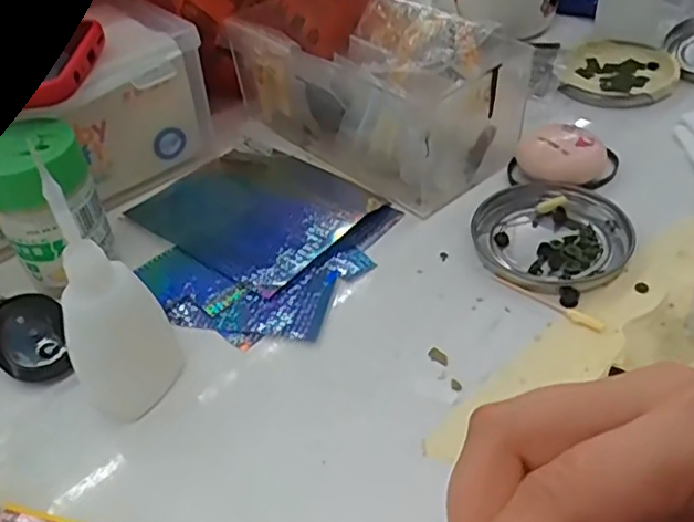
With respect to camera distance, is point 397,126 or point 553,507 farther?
point 397,126

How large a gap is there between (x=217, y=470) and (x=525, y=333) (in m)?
0.150

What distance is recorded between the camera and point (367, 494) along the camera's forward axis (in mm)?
262

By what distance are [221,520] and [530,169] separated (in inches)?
9.91

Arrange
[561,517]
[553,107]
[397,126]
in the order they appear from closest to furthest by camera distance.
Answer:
[561,517], [397,126], [553,107]

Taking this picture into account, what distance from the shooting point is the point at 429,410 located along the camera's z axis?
0.287m

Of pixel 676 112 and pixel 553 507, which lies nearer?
pixel 553 507

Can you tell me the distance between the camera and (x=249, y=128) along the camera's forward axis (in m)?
0.477

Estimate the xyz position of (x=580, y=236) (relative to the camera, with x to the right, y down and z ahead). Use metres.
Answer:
(0.122, -0.013, 0.358)

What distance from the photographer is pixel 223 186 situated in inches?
16.65

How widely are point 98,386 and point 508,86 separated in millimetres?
269

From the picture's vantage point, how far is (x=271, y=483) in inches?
10.44

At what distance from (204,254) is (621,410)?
10.01 inches

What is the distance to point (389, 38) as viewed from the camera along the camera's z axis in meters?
0.435

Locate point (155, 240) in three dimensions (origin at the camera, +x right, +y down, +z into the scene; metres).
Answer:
(-0.107, -0.011, 0.380)

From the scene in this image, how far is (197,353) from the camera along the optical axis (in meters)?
0.320

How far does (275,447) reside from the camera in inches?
10.94

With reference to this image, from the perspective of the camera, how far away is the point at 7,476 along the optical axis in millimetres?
265

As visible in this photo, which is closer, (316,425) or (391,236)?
(316,425)

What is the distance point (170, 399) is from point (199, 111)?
19.7 centimetres

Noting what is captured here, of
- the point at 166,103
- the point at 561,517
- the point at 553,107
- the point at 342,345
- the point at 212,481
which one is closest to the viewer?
the point at 561,517

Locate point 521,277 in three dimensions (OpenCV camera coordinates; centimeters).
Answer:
(8.6, 0.8, 33.8)

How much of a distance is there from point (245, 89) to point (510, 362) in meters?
0.272
